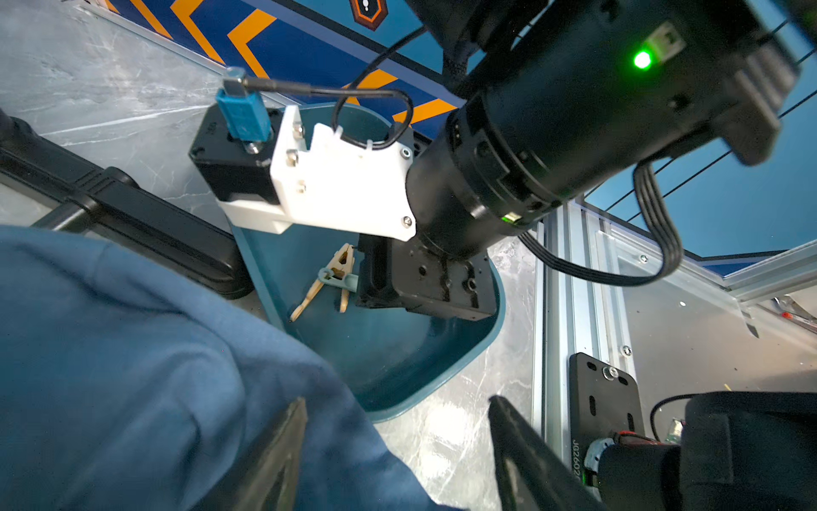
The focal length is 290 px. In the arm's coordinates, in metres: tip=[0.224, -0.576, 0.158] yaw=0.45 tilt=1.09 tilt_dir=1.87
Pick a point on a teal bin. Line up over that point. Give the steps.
Teal bin: at (395, 352)
Going straight down, the gripper lands at: (363, 430)
Offset right in the picture: about 0.035 m
Offset up in the picture: about 0.058 m
Picture right, in the arm's axes = (cos(yaw), sin(yaw)) = (cos(0.45), sin(0.45)) = (0.900, 0.435)
Picture up, in the arm's axes = (-sin(yaw), cos(yaw)) = (-0.435, 0.900)
Move = offset right * picture right + offset up * picture up = 0.035 * (0.900, 0.435) + 0.058 * (-0.435, 0.900) = (0.006, 0.067) m
New position = tip + move = (0.224, -0.576) + (0.006, 0.067) = (0.230, -0.509) m
Distance to move = sqrt(0.006^2 + 0.067^2) = 0.067 m
Already lined up (within 0.02 m)? 0.067 >= 0.02, so no
